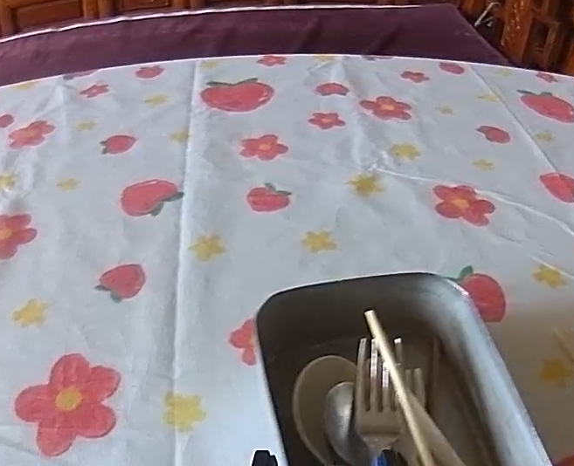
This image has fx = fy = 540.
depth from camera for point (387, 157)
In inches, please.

19.3 inches

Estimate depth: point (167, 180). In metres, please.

0.459 metres

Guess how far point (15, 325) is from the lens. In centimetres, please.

33.8 centimetres

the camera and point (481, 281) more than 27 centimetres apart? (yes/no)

yes

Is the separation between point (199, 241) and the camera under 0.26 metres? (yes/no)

no

